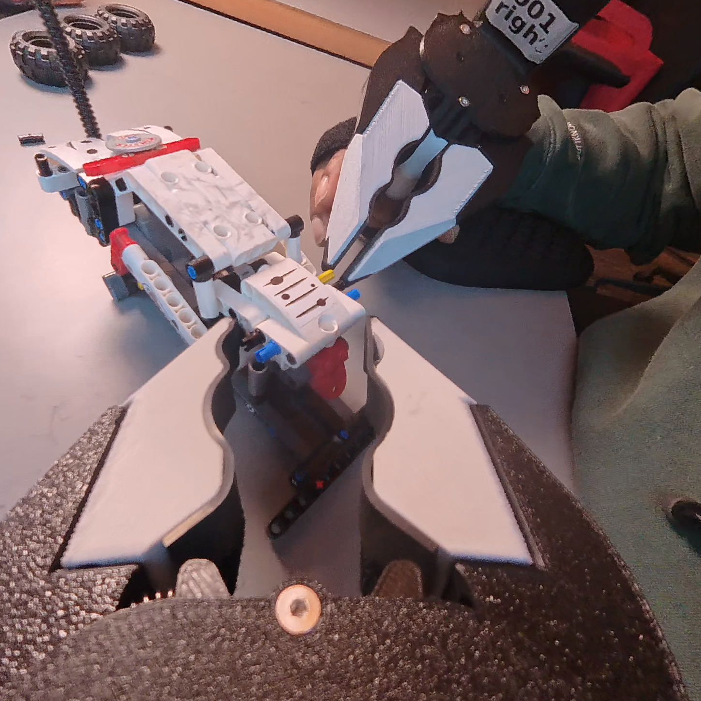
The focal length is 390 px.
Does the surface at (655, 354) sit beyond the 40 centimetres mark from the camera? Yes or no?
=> No.
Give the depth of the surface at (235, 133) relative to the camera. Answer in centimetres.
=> ~35.3 centimetres.
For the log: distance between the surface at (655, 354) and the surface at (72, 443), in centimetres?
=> ~30.0 centimetres.
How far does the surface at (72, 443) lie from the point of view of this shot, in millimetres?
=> ~157 millimetres.
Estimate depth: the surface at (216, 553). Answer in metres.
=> ~0.068 metres.
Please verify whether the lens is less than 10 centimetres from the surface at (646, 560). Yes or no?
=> No.
